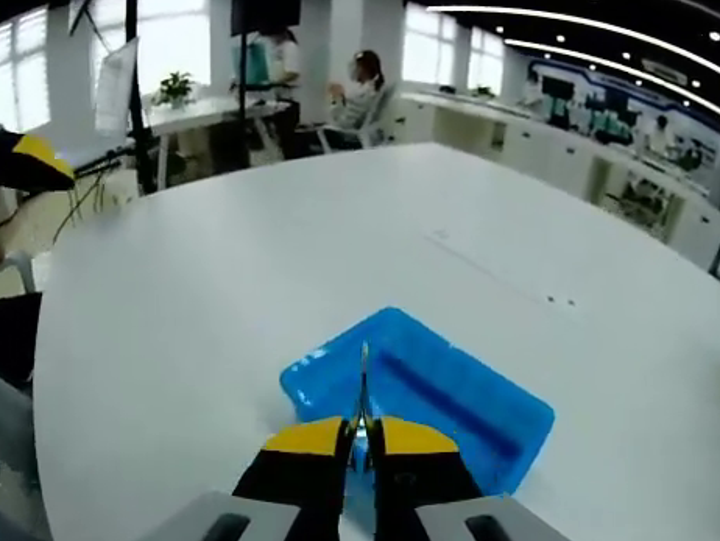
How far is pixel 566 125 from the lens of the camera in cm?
408.6

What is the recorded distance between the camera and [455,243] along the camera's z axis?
1.563ft

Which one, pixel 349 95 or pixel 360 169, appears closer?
pixel 360 169

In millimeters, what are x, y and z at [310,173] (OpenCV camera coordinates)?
(-109, -215, 707)

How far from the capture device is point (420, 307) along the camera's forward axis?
35.5 centimetres

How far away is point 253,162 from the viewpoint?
2.092m

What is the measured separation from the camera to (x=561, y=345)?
1.013ft

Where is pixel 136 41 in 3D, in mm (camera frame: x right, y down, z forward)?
(-474, -479, 447)

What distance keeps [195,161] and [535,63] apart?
5664 millimetres

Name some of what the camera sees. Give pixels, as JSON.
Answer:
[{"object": "tweezers", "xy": [365, 388]}]

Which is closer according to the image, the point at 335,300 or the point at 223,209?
the point at 335,300

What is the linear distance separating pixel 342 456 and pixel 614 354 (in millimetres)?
372

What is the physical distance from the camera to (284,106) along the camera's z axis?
202.5 centimetres

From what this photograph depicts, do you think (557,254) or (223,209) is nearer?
(557,254)

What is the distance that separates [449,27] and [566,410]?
632.4 centimetres

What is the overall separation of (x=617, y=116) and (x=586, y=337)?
5356 mm

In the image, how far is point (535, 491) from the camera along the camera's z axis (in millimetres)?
180

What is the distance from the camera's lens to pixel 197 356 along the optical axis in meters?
0.274
